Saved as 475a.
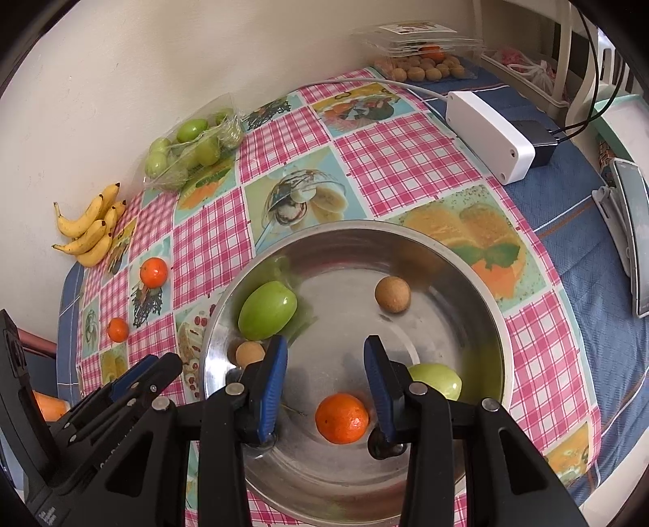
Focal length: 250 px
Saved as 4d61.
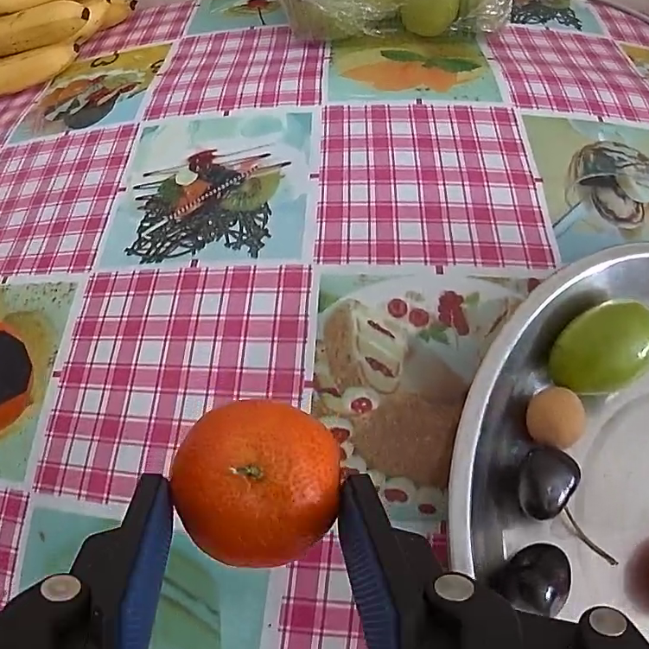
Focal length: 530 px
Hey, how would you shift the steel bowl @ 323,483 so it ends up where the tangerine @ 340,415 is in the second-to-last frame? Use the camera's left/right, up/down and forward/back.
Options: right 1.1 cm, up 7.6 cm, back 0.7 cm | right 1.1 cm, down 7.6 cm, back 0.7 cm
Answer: right 1.1 cm, up 7.6 cm, back 0.7 cm
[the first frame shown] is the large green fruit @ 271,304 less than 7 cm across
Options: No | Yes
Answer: Yes
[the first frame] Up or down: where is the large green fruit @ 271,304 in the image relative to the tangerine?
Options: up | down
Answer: up
